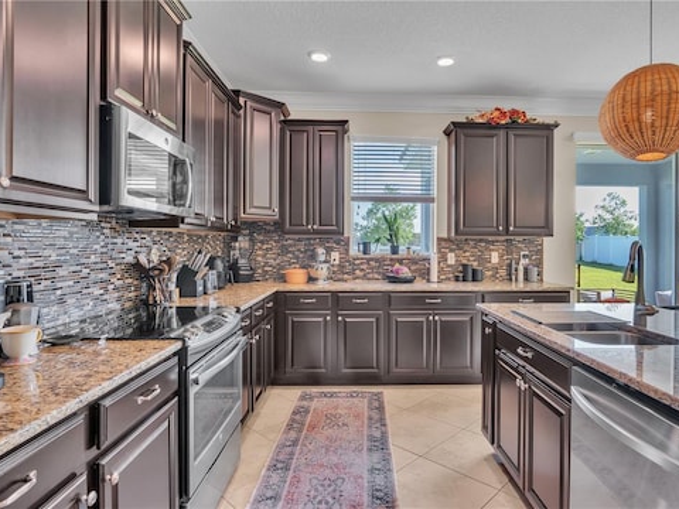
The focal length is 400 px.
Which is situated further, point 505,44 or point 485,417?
point 505,44

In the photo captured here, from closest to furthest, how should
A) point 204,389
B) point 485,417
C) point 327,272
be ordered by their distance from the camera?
point 204,389
point 485,417
point 327,272

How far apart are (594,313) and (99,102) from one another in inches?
100

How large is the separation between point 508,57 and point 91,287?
135 inches

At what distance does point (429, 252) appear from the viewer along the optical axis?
4.30m

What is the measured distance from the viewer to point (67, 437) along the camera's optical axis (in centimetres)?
105

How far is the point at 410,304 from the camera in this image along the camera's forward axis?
360 cm

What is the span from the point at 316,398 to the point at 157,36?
2749 mm

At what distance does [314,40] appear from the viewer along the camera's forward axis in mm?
3104

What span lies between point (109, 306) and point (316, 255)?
7.23 feet

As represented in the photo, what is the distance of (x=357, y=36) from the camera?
3.01 meters

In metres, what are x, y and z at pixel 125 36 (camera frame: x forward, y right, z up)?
(1.75, -0.89, 0.92)

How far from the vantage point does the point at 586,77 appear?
358cm

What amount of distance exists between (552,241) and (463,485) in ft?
9.95

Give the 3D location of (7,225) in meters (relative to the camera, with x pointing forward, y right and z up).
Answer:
(1.68, -1.30, 0.11)

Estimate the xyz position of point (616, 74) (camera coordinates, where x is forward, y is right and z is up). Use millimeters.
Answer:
(3476, 2542, 1653)

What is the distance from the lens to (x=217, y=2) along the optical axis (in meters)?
2.69

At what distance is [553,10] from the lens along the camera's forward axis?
258cm

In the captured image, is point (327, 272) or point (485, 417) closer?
point (485, 417)

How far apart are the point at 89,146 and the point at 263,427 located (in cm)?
213

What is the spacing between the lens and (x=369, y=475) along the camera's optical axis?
7.32 feet

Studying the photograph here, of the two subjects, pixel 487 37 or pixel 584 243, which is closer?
pixel 487 37

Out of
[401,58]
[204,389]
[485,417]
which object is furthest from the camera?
[401,58]
